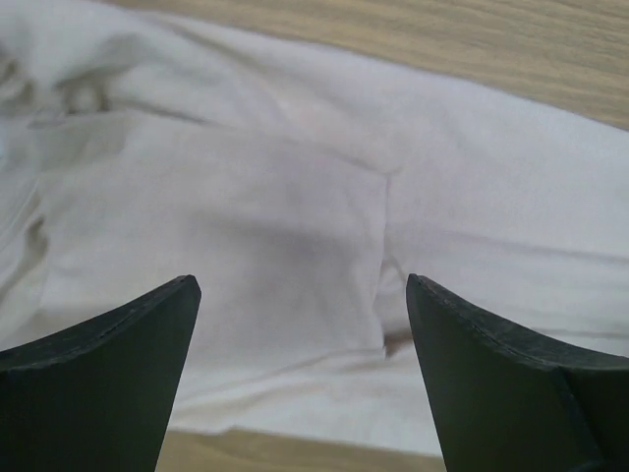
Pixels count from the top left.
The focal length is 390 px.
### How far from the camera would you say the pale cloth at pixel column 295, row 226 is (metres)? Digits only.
0.222

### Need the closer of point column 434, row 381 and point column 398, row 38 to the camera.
point column 434, row 381

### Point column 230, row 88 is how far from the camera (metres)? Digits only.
0.205

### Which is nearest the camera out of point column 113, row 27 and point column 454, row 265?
point column 113, row 27

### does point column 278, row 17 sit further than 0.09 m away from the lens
yes

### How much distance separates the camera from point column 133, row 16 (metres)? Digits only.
0.195

